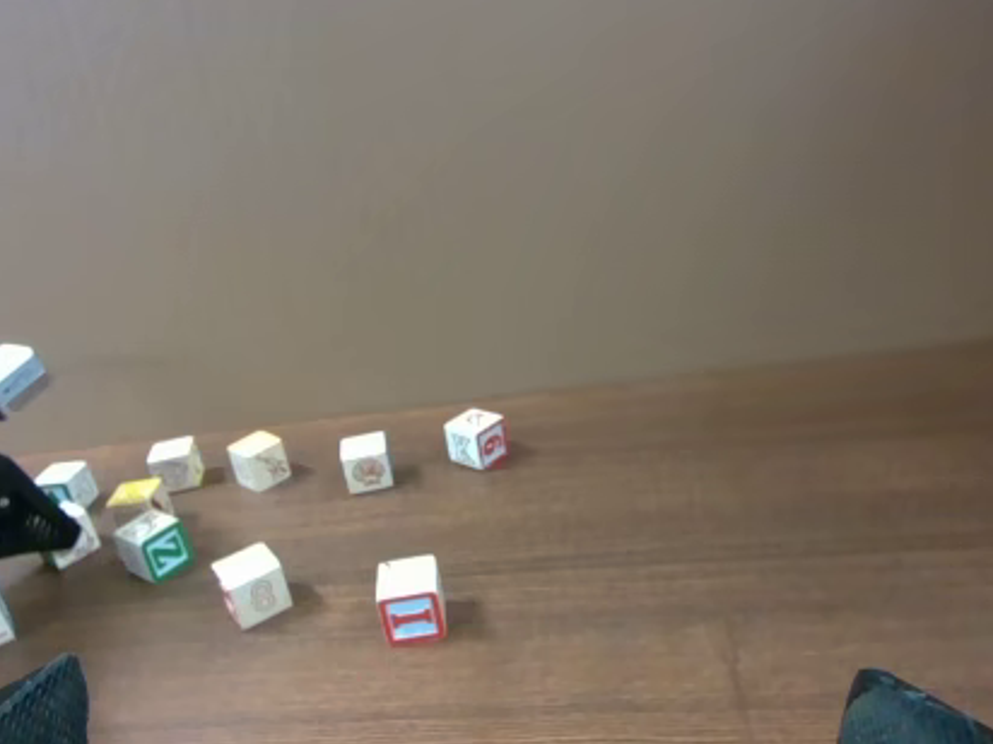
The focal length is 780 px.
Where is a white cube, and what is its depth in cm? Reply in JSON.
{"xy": [249, 574], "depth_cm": 41.0}
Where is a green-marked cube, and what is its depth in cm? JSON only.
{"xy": [153, 545], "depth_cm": 46.5}
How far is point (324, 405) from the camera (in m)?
0.656
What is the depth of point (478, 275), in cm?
59.8
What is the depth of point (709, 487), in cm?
46.8
